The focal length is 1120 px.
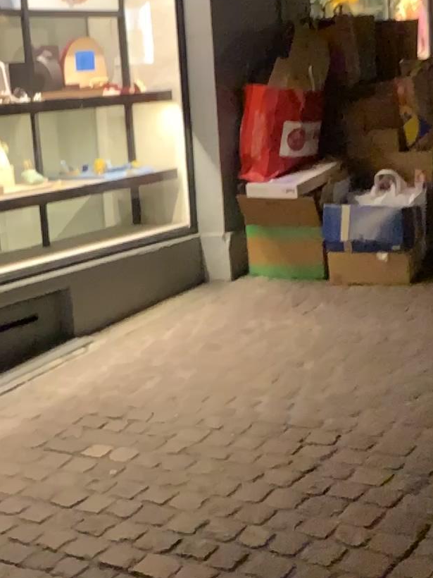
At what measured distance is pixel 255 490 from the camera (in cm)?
329

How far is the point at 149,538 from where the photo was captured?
3051 millimetres

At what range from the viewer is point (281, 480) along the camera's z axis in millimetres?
3339

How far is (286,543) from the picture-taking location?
2.96m

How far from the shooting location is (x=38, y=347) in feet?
16.0
